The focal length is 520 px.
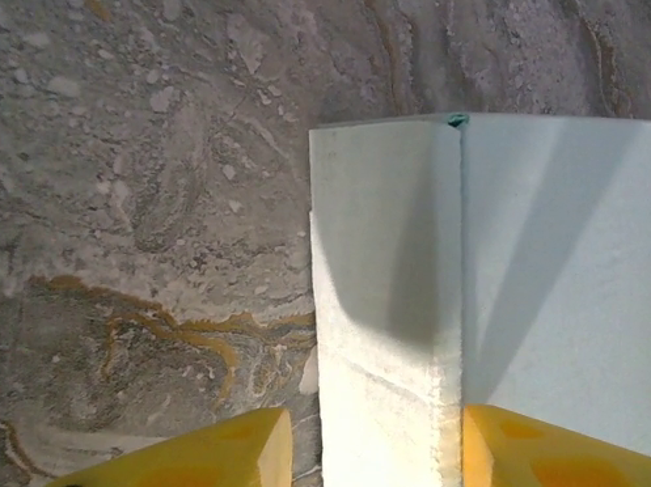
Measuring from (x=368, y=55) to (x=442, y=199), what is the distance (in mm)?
53

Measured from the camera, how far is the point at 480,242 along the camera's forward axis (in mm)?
92

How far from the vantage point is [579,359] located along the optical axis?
11.7 cm

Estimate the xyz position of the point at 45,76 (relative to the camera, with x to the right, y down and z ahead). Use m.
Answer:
(-0.045, -0.027, 0.085)

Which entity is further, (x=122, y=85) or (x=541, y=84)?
(x=541, y=84)

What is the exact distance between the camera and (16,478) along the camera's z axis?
90 mm

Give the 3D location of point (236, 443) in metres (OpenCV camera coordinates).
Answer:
(-0.013, 0.030, 0.077)

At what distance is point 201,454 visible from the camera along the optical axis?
0.242 feet

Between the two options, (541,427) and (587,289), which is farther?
(587,289)

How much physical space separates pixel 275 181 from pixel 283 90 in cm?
1.9

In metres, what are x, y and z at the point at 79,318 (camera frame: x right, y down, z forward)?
(-0.043, 0.013, 0.093)

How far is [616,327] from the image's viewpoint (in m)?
0.12

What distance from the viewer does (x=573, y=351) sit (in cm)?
11.4

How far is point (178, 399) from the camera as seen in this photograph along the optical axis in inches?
4.15

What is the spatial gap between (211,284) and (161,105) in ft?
0.12

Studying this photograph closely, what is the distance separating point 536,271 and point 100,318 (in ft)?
0.28

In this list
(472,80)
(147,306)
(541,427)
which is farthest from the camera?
(472,80)

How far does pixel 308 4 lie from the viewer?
111 millimetres

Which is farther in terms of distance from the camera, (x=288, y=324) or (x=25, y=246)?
(x=288, y=324)

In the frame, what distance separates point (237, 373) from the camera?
0.368 feet

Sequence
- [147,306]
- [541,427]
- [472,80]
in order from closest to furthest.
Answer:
[541,427], [147,306], [472,80]

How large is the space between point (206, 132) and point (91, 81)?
21 millimetres
